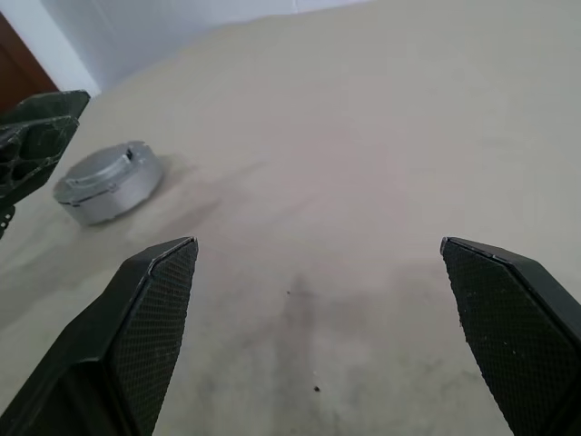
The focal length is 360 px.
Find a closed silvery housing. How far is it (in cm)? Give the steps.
Location: (109, 182)
Edges: (66, 210), (154, 153)
Size in the image = √((154 − 66)² + (210 − 153)²) = 105 px
Real size ≈ 7.8 cm
Distance = focal length × real size / size in the image = 360 × 7.8 / 105 = 26.7 cm
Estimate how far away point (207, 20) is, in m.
0.862
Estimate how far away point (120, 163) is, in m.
0.271
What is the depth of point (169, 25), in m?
0.875
